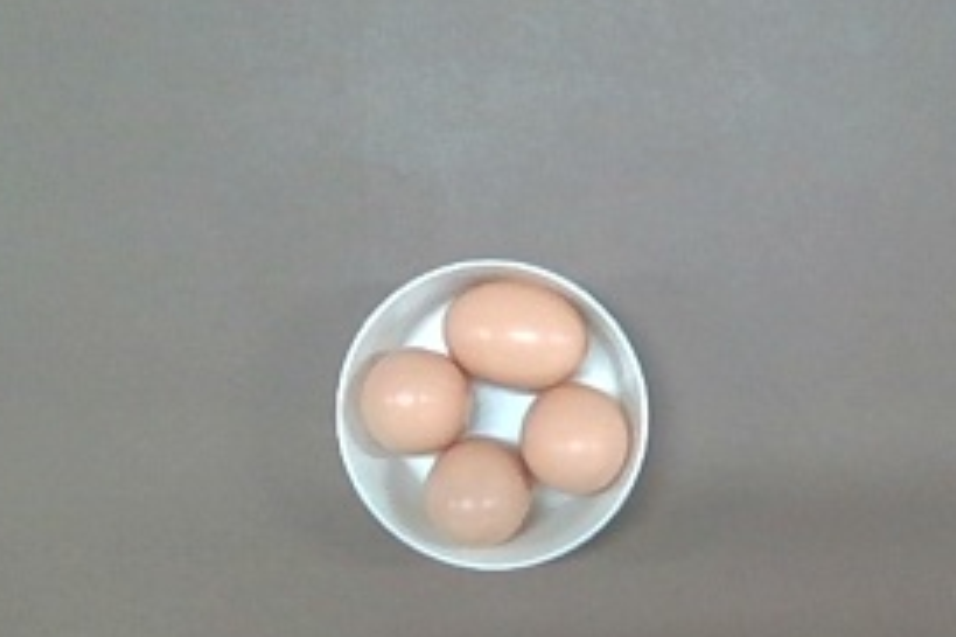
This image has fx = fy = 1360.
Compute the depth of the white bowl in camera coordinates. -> Its depth is about 0.532 meters.
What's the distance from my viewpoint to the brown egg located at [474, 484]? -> It's 0.519 meters away.
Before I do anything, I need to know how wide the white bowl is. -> Around 0.120 meters across.
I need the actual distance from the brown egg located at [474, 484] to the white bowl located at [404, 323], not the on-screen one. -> Roughly 0.070 meters.
